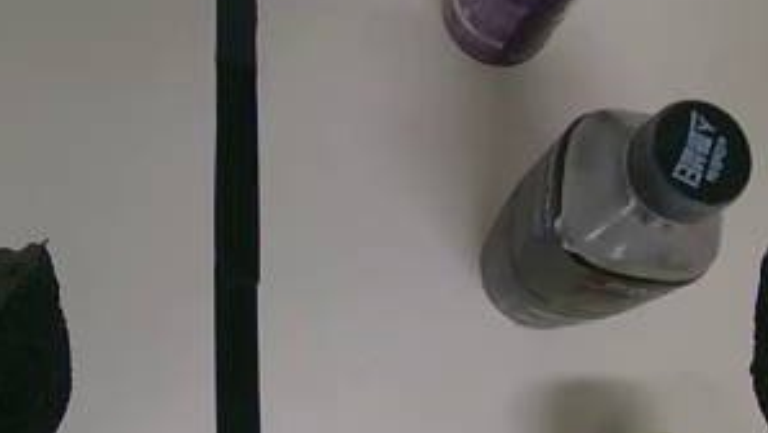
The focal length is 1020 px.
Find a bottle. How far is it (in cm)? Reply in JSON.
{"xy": [612, 225], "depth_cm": 36.3}
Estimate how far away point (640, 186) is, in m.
0.346
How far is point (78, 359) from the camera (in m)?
0.419
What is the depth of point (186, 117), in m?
0.464
